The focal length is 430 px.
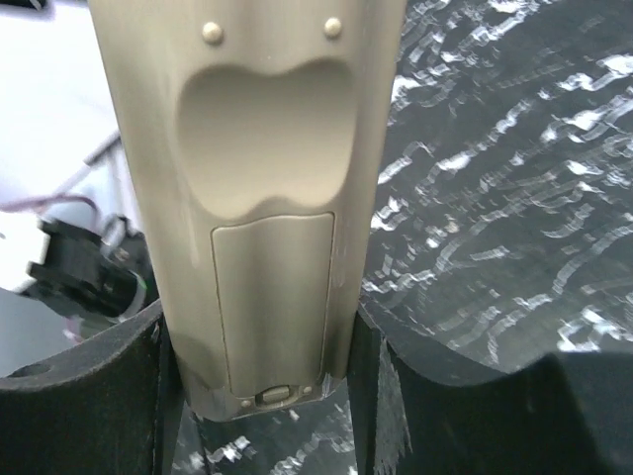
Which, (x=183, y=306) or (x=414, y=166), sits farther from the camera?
(x=414, y=166)

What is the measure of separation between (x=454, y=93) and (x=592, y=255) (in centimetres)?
21.0

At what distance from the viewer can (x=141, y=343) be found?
0.09 meters

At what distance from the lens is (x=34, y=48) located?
0.55 m

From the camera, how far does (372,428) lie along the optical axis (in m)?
0.10

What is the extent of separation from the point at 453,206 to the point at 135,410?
14.10 inches

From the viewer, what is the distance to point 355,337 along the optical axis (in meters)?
0.12

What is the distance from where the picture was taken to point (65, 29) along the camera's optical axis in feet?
1.80

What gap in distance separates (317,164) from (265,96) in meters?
0.02

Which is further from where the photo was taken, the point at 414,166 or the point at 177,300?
the point at 414,166

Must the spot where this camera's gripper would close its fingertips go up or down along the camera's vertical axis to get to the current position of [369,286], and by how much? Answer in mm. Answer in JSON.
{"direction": "down", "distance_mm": 26}

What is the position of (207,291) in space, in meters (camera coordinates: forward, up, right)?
(0.089, -0.011, -0.023)

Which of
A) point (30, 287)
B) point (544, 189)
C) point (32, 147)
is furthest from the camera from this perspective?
point (32, 147)

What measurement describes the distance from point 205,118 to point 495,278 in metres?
0.34

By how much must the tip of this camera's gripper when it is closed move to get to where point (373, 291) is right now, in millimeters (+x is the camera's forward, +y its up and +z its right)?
(249, -30, 68)

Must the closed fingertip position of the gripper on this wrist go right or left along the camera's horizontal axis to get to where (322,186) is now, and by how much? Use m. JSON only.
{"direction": "right", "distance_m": 0.018}

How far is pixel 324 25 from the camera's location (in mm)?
64

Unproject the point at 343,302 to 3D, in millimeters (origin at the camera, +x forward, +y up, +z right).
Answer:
(102, -15, 6)

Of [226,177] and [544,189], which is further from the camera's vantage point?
[544,189]

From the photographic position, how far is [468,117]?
0.43 m

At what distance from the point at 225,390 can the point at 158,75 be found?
0.264ft

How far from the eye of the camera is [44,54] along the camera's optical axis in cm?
56.0

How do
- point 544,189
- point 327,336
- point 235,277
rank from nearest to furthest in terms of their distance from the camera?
1. point 235,277
2. point 327,336
3. point 544,189

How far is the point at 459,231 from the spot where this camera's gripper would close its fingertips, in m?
0.28

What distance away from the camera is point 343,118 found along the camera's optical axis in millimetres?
74

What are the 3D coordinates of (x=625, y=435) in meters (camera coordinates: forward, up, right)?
(0.032, -0.015, 0.023)

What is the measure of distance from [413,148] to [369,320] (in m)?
0.36
